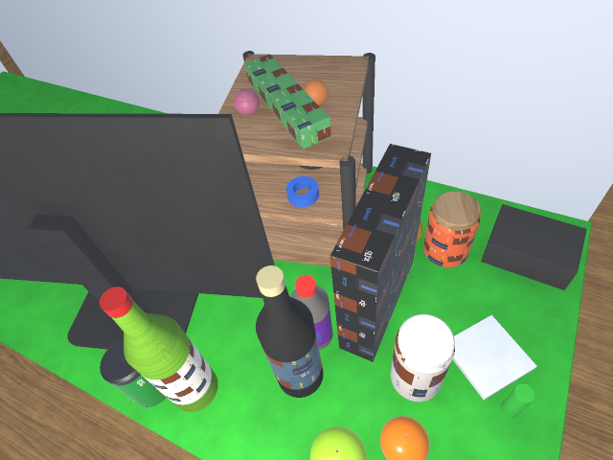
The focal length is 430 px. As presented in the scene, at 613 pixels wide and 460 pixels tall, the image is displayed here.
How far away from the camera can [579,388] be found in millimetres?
1328

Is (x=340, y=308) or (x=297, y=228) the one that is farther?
(x=297, y=228)

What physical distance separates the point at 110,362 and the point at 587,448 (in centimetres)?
131.0

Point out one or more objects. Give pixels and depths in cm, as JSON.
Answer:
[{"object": "bottle", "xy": [287, 336], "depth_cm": 52.9}, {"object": "cylinder", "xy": [517, 401], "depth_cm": 58.7}, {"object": "jar", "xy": [421, 356], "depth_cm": 55.6}, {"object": "box", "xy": [378, 249], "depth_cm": 51.1}]

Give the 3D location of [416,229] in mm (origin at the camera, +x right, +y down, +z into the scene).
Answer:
(179, -1, 706)

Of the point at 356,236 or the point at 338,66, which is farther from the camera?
the point at 338,66

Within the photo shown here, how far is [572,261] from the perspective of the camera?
2.361 feet

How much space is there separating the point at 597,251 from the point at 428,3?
133.0cm

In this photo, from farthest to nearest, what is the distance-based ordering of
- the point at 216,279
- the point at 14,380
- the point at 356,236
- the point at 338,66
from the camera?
the point at 14,380, the point at 338,66, the point at 216,279, the point at 356,236

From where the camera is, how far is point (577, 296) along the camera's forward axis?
74.4cm

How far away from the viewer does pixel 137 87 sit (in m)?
1.27

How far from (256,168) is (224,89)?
40.3 cm

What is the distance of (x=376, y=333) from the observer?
64.6cm

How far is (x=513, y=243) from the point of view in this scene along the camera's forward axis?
751 millimetres

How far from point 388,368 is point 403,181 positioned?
31.5 cm

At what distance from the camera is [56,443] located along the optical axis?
54.47 inches

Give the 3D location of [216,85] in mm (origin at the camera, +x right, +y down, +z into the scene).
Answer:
(-229, -369, 1108)

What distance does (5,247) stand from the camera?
69.1cm
